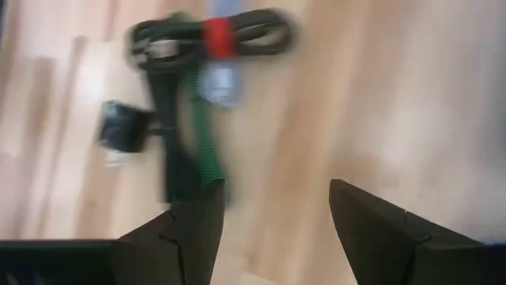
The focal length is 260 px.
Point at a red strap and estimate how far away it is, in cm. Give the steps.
Pixel: (218, 36)
Opposite edges: (217, 18), (221, 59)
Apparent size = √((221 - 217)² + (59 - 18)²) = 41 px
True size ≈ 2.8 cm
Depth = focal length · true size / apparent size = 260 · 2.8 / 41 = 17.8 cm
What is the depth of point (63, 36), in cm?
25.9
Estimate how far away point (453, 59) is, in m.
0.188
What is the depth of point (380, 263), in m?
0.071
